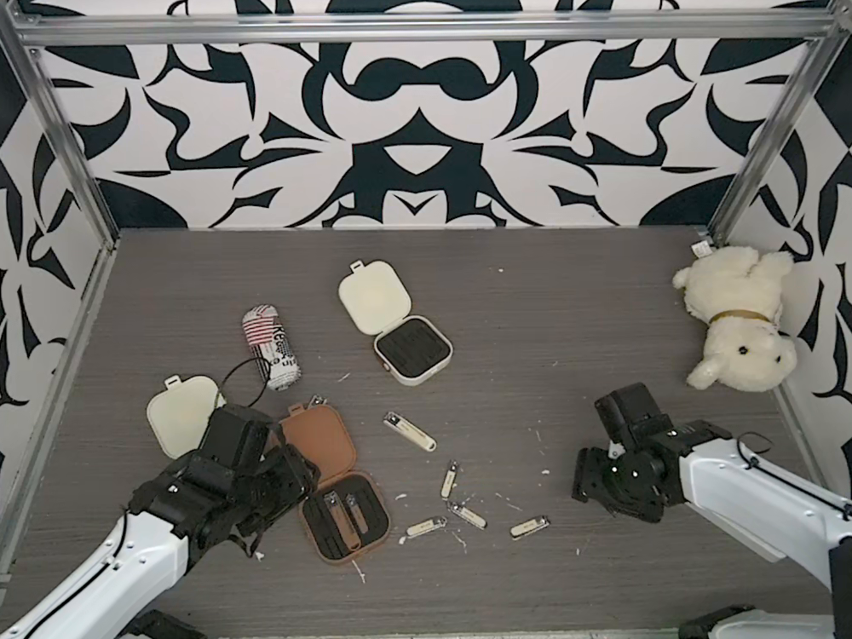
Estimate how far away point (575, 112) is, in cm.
108.7
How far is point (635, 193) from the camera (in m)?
1.214
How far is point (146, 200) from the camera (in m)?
1.207
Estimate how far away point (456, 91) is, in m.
1.053
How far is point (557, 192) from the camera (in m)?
1.218
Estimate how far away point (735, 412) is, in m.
0.995
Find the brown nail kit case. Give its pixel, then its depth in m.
(345, 520), 0.867 m
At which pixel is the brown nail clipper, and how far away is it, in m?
(331, 499), 0.882 m
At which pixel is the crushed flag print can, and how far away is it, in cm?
(261, 327), 105.0 cm
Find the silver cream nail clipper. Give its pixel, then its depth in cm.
(409, 430), 96.4 cm
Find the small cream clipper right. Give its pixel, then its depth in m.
(528, 526), 0.871 m
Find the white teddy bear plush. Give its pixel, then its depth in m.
(734, 291), 1.030 m
